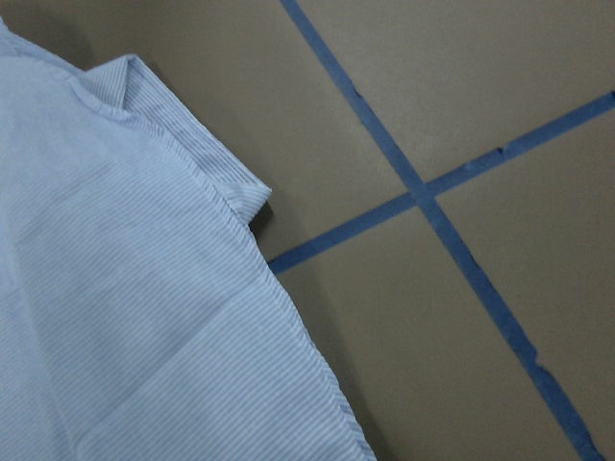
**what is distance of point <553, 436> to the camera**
about 191 millimeters

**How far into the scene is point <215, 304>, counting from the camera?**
about 222 millimeters

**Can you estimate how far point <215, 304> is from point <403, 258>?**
about 98 millimeters

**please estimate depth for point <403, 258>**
about 231 millimeters

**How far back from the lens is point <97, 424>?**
about 212 millimeters

